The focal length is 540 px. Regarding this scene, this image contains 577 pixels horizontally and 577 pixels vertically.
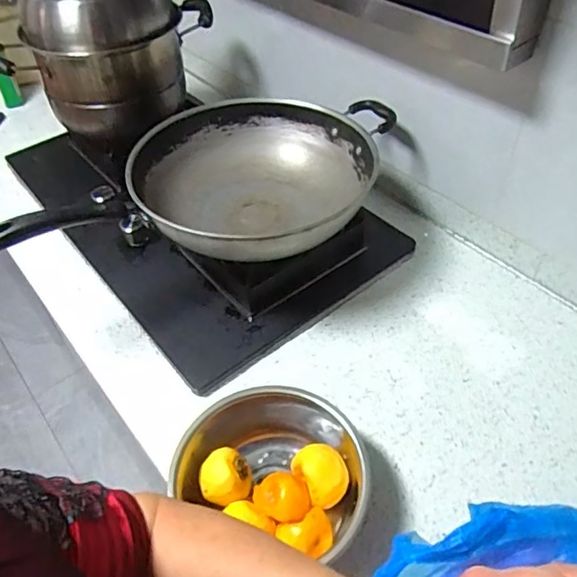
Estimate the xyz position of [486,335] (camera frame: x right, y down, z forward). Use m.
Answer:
(0.277, 0.066, 0.752)

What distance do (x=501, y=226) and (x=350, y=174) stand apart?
244mm

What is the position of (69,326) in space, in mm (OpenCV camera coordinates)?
(-334, 58, 816)

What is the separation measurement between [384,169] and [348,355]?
36.1 cm

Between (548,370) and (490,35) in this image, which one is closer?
(490,35)

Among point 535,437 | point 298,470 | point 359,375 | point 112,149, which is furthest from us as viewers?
point 112,149

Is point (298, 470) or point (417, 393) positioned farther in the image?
point (417, 393)

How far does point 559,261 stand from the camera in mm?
762

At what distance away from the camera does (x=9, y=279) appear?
1997mm

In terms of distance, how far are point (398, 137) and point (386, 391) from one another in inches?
16.95

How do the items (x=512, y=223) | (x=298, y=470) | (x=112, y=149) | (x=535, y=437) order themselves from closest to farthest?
(x=298, y=470) < (x=535, y=437) < (x=512, y=223) < (x=112, y=149)

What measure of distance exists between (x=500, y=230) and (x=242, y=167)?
41.9 cm

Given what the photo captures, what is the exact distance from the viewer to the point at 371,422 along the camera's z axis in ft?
2.216

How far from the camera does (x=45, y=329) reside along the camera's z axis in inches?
72.37

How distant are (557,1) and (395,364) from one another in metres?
0.463

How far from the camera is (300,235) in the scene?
0.654m

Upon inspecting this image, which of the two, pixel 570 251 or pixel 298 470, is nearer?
pixel 298 470

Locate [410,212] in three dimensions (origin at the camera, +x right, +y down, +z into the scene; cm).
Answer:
(21.7, -13.6, 95.2)

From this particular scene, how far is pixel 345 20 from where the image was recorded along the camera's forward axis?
2.710ft

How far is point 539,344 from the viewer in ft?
2.410

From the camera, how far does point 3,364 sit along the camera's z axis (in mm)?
1791

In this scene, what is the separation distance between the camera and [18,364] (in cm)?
178.4

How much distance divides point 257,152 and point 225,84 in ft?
1.680
